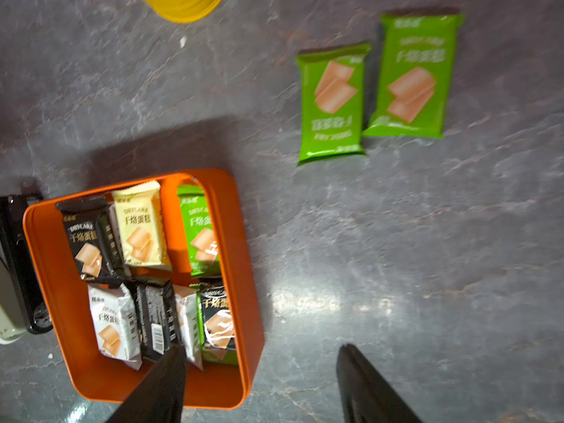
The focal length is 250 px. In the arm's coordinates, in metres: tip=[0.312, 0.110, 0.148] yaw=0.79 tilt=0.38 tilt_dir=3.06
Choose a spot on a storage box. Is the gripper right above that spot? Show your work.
Storage box: at (103, 379)
Spot straight below the gripper: (298, 251)
Offset right in the picture ≈ -0.193 m
Offset up in the picture ≈ -0.131 m
Picture right, in the arm's axes = (cos(yaw), sin(yaw)) = (cos(0.79), sin(0.79)) = (0.704, 0.710)
Picture up, in the arm's axes = (-sin(yaw), cos(yaw)) = (-0.710, 0.704)
Move = offset right × picture right + offset up × picture up = -0.193 × (0.704, 0.710) + (-0.131) × (-0.710, 0.704) = (-0.043, -0.229) m
Target = tip + move = (0.312, 0.110) + (-0.043, -0.229) = (0.269, -0.119) m
Length of the move = √((-0.043)² + (-0.229)²) = 0.233 m
Lined up (within 0.02 m)? 0.233 ≥ 0.02, so no
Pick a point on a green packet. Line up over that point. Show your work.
Green packet: at (331, 70)
Spot straight below the gripper: (298, 251)
Offset right in the picture ≈ 0.021 m
Offset up in the picture ≈ 0.134 m
Picture right, in the arm's axes = (cos(yaw), sin(yaw)) = (cos(0.79), sin(0.79)) = (0.704, 0.710)
Picture up, in the arm's axes = (-sin(yaw), cos(yaw)) = (-0.710, 0.704)
Move = offset right × picture right + offset up × picture up = 0.021 × (0.704, 0.710) + 0.134 × (-0.710, 0.704) = (-0.080, 0.109) m
Target = tip + move = (0.312, 0.110) + (-0.080, 0.109) = (0.232, 0.219) m
Length of the move = √((-0.080)² + 0.109²) = 0.135 m
Lined up before moving (within 0.02 m)? 0.135 ≥ 0.02, so no
